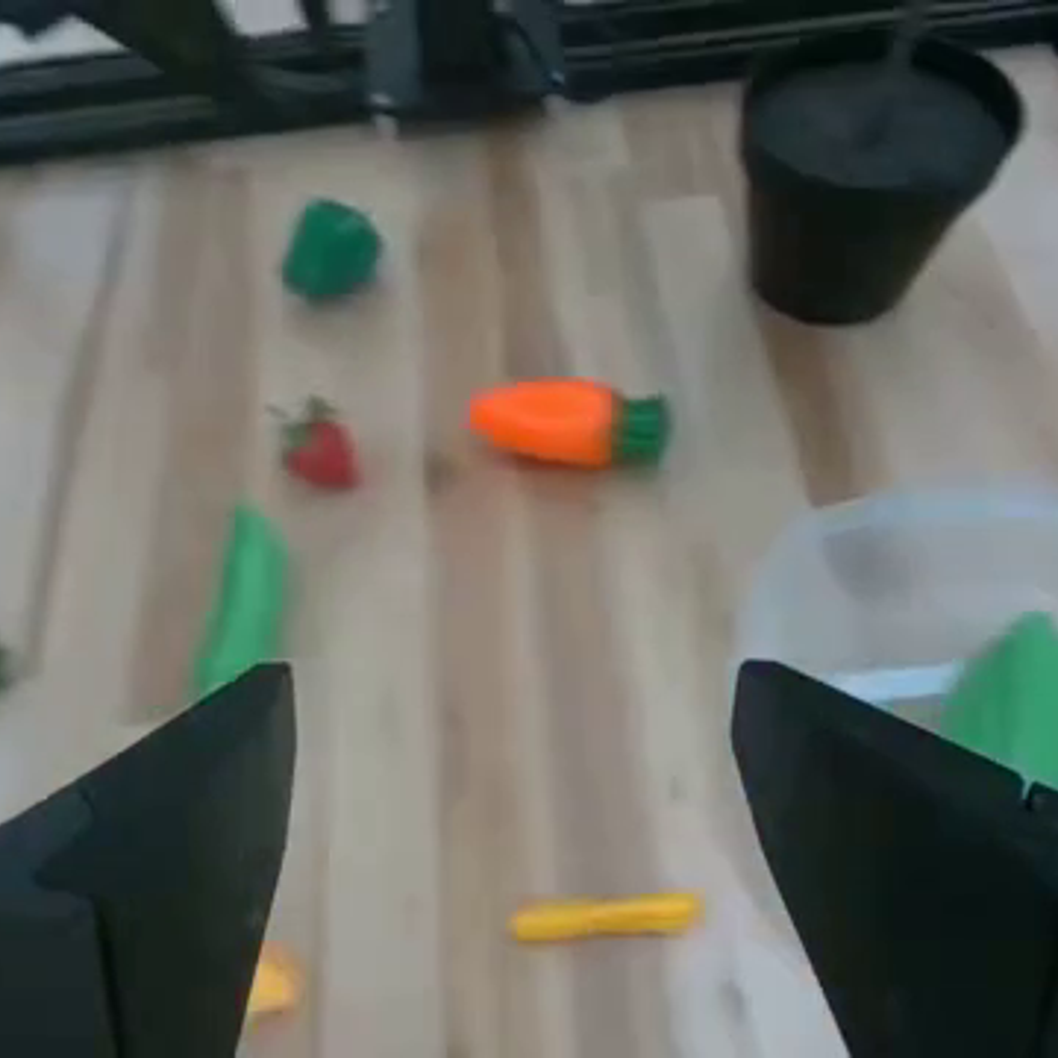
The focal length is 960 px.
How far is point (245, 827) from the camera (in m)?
0.085
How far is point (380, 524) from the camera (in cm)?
45.2
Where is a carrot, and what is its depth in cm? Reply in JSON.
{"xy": [562, 421], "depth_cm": 43.3}
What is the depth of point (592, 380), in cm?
48.5
